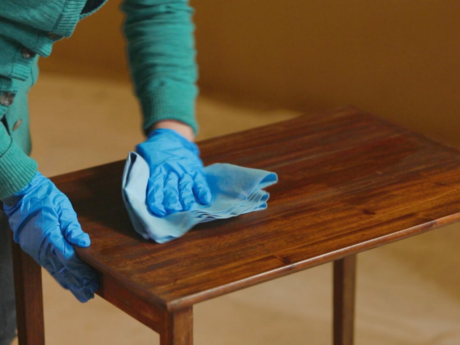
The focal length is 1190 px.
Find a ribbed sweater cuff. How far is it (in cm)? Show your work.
Pixel: (169, 105)
Opposite edges: (141, 105), (194, 106)
Size in the image = sqrt((194 - 141)**2 + (106 - 105)**2) = 53 px
Physical size ~ 9.8 cm
Distance = focal length * physical size / size in the image = 1190 * 9.8 / 53 = 220.0 cm
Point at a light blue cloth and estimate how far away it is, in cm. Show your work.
Pixel: (222, 204)
Opposite edges: (125, 205), (276, 182)
Size in the image = sqrt((276 - 125)**2 + (205 - 182)**2) = 153 px
Physical size ~ 24.5 cm
Distance = focal length * physical size / size in the image = 1190 * 24.5 / 153 = 190.6 cm
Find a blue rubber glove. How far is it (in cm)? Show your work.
Pixel: (51, 234)
Opposite edges: (23, 188), (88, 299)
Size in the image = sqrt((88 - 23)**2 + (299 - 188)**2) = 129 px
Physical size ~ 20.4 cm
Distance = focal length * physical size / size in the image = 1190 * 20.4 / 129 = 188.2 cm
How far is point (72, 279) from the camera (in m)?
1.868
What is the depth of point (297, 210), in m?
1.932
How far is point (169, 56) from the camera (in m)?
2.186
